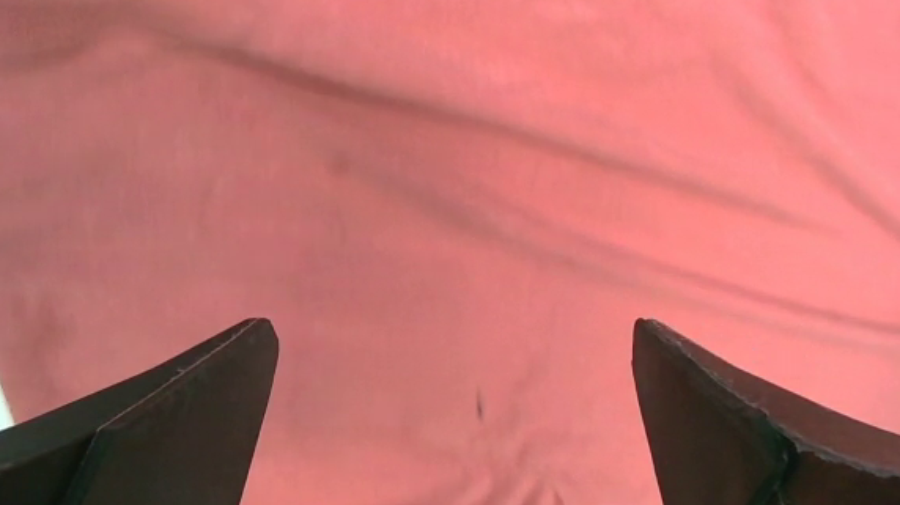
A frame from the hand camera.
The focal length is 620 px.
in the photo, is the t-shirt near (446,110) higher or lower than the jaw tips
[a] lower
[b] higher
[b] higher
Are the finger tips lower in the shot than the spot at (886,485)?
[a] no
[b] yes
[a] no
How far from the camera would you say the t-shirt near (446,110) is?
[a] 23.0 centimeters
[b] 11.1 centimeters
[a] 23.0 centimeters
